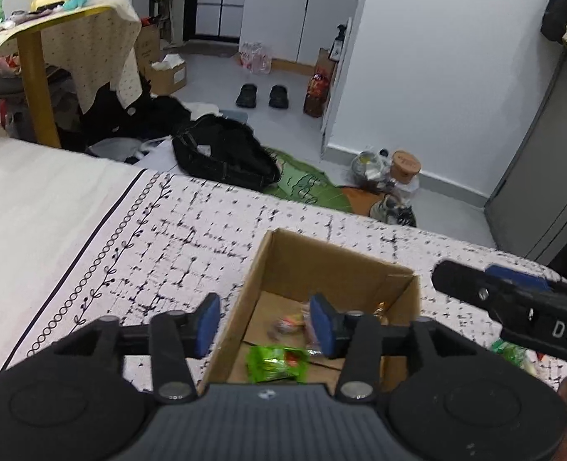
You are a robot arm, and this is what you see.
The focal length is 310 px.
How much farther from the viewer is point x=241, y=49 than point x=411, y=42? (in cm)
110.2 cm.
